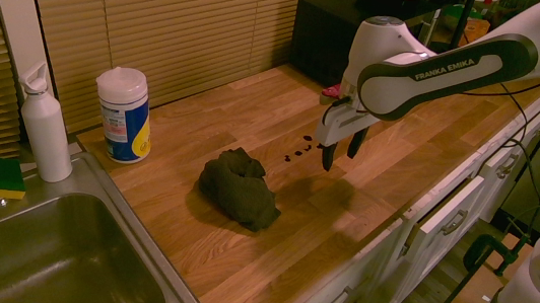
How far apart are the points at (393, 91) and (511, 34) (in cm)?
17.0
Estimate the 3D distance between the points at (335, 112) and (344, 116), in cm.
2.1
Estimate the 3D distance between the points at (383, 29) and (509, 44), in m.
0.216
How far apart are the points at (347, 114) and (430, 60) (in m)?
0.229
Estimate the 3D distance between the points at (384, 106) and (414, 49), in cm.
13.5
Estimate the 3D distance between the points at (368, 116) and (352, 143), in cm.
10.2
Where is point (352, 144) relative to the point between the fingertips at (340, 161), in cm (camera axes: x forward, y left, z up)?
0.8, -3.0, 3.9
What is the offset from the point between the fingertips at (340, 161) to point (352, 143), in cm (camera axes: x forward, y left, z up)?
0.7, -3.0, 4.1
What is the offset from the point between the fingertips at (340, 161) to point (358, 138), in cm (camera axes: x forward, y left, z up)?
-1.2, -3.8, 5.5
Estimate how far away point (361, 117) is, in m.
0.848
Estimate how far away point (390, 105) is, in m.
0.645
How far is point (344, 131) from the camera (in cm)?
82.9
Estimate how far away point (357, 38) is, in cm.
75.3
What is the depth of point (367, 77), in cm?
66.5
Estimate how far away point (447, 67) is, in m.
0.580
